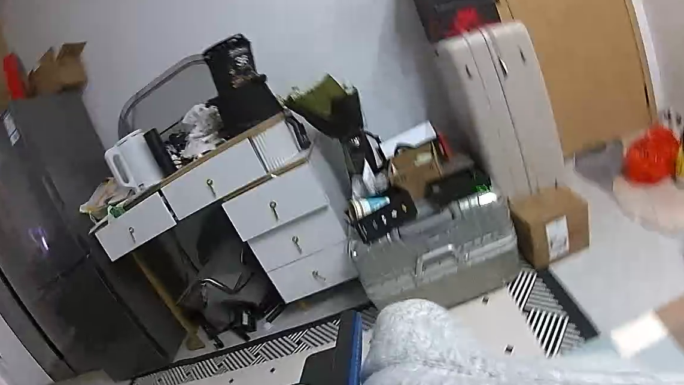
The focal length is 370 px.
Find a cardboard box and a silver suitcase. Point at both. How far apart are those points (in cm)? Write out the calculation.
Cardboard box: at (548, 226), depth ≈ 102.0 cm
Silver suitcase: at (437, 247), depth ≈ 107.1 cm
Offset across the image ≈ 34.4 cm
Depth offset = 107.1 − 102.0 = 5.1 cm
Straight-line distance = √(offset across the image² + depth offset²) = √(34.4² + 5.1²) = 34.8 cm
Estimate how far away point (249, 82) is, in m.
1.139
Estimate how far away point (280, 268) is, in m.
1.374
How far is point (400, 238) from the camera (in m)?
1.054
